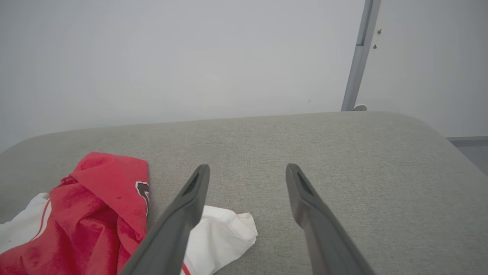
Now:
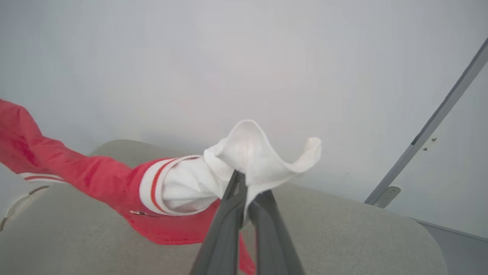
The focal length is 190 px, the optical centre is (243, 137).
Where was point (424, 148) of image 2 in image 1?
[374, 45]
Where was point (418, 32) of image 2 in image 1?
out of view
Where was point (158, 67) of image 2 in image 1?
[65, 25]
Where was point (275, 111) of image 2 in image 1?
[215, 40]
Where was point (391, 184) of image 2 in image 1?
[356, 103]
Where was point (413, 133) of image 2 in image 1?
[357, 21]
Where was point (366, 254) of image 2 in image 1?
[357, 139]
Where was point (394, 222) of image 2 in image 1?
[373, 112]
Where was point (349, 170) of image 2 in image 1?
[312, 93]
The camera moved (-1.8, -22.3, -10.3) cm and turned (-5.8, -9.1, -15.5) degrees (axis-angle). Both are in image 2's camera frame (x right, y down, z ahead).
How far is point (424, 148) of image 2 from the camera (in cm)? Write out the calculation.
Same point in image 1: (374, 45)
Lens distortion: too large to triangulate
Depth ≈ 54.9 cm
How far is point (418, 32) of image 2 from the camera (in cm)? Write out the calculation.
Same point in image 1: out of view, so can't triangulate
Depth ≈ 35.1 cm
